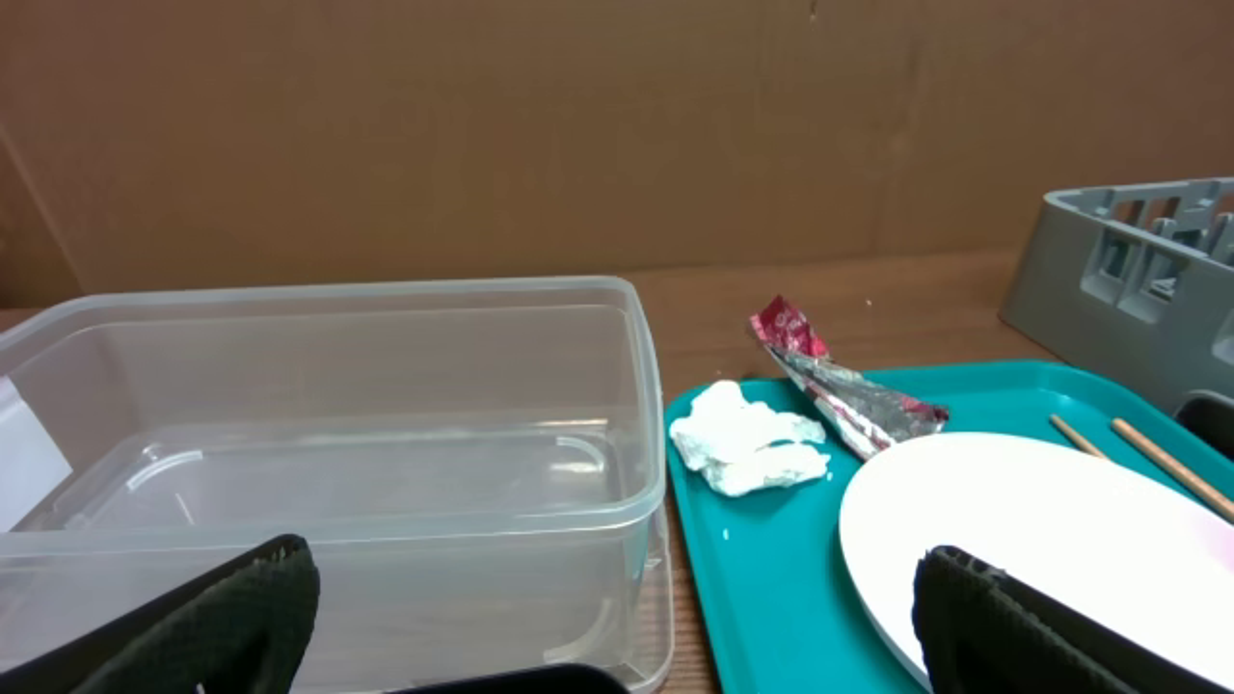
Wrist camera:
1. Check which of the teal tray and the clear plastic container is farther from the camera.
clear plastic container
